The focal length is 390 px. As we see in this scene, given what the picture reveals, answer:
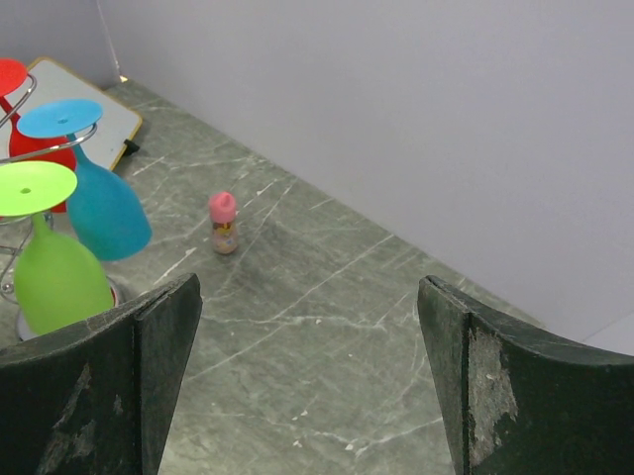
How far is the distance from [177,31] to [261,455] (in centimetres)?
79.1

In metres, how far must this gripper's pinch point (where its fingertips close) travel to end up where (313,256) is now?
0.58

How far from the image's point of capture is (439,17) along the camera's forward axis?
1.638 feet

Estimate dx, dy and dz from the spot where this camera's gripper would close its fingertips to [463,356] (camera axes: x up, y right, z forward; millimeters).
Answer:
(-16, 41, -44)

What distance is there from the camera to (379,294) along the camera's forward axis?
70.5 centimetres

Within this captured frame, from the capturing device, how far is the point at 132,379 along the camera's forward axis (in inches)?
3.65

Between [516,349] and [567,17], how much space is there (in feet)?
1.62

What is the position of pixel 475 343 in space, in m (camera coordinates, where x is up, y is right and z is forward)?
(-0.028, 0.038, 0.098)

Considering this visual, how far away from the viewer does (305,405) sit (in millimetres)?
569

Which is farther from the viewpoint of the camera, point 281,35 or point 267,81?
point 267,81

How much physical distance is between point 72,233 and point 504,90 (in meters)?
0.73

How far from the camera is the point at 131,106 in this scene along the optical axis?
3.019ft

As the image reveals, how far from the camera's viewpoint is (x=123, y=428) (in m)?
0.09

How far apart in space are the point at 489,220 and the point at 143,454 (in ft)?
2.10

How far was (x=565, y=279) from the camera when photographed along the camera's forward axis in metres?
0.63

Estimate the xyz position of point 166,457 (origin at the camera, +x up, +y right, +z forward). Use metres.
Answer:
(-0.292, -0.206, 0.504)

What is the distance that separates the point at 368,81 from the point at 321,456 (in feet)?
1.84

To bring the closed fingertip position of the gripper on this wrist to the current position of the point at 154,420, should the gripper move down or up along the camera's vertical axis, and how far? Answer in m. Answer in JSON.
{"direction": "down", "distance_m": 0.034}

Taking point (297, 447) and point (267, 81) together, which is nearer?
point (297, 447)

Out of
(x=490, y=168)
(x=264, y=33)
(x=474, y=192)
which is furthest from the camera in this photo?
(x=264, y=33)

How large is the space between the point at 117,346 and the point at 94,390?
0.035 feet

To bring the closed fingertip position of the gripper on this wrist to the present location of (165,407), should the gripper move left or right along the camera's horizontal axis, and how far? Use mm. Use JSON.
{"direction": "left", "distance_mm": 44}

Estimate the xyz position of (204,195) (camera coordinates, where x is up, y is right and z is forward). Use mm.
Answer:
(79, -242, 786)

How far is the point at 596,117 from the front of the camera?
0.47m

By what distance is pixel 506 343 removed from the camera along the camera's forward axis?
82mm

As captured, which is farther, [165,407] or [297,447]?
[297,447]

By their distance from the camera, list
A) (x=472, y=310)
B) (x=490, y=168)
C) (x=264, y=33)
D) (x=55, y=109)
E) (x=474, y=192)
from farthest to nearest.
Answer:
(x=264, y=33) → (x=474, y=192) → (x=490, y=168) → (x=55, y=109) → (x=472, y=310)
